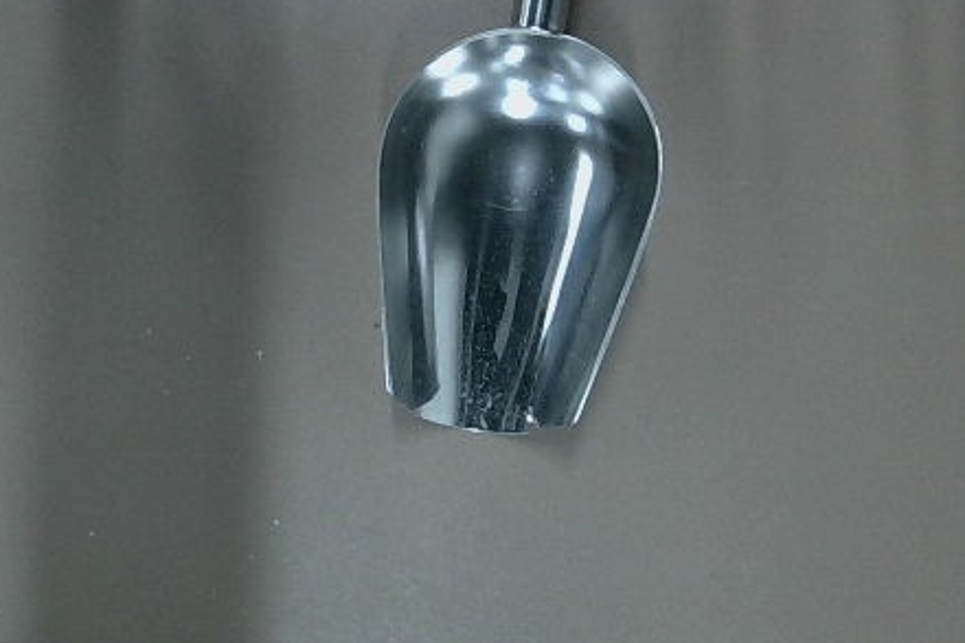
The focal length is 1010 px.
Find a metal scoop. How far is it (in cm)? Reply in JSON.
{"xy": [523, 143], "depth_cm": 36.2}
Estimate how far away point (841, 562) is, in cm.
37.9
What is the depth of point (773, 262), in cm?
38.4
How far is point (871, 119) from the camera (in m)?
0.39
